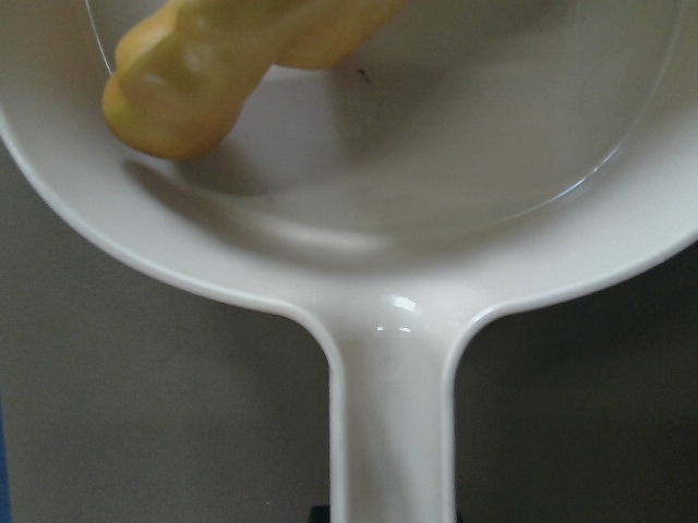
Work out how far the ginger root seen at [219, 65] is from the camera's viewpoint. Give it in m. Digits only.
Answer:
0.132
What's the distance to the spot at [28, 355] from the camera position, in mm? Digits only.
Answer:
190
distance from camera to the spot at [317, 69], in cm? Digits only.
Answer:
15.8
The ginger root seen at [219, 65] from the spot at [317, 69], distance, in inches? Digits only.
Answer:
1.4
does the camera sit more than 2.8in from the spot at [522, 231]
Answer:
Yes
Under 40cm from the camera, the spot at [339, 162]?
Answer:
Yes
